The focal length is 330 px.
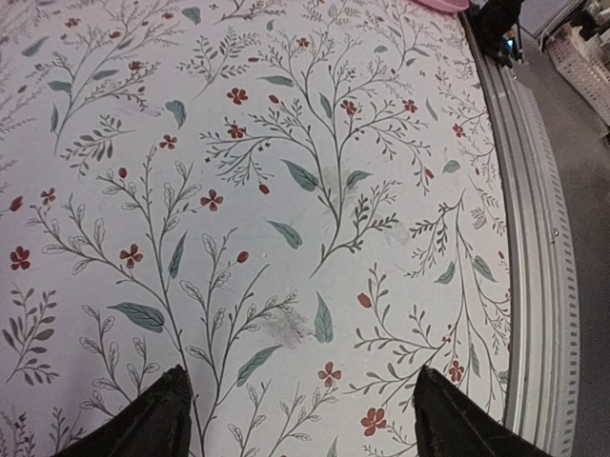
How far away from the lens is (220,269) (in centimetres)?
18.9

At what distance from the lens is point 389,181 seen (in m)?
0.251

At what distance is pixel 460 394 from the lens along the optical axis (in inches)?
2.84

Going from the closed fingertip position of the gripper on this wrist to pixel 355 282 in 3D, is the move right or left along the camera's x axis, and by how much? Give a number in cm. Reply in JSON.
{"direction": "right", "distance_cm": 3.5}

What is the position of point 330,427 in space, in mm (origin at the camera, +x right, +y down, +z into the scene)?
(17, 125, 172)

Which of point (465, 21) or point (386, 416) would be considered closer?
point (386, 416)

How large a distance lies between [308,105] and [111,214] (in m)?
0.172

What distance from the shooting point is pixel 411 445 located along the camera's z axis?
180mm

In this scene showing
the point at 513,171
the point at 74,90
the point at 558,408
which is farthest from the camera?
the point at 513,171

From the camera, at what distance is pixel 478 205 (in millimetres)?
275

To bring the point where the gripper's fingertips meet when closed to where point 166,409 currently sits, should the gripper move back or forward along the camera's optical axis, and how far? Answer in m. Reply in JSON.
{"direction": "back", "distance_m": 0.019}

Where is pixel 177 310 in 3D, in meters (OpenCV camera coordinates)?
(-0.071, 0.050, 0.173)

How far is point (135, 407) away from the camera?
66mm

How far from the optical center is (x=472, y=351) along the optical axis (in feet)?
0.718

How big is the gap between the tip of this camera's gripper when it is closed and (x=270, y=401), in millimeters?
93

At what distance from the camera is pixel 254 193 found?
0.213 metres

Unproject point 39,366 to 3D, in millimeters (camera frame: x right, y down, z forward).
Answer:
(-153, 83, 134)

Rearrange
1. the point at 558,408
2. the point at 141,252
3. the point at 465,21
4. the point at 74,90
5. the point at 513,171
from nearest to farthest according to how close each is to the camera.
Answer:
the point at 141,252 → the point at 74,90 → the point at 558,408 → the point at 513,171 → the point at 465,21

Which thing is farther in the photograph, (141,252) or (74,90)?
(74,90)

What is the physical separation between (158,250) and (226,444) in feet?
0.397

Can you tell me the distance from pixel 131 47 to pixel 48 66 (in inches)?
3.09

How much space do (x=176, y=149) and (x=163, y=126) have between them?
0.023 metres

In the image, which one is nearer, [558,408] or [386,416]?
[386,416]

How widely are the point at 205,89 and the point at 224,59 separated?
41 millimetres

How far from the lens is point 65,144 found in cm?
18.4

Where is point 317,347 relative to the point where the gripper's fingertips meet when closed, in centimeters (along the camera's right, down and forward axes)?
(0.9, 2.4, 9.6)

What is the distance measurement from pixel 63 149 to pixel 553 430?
1.629 feet
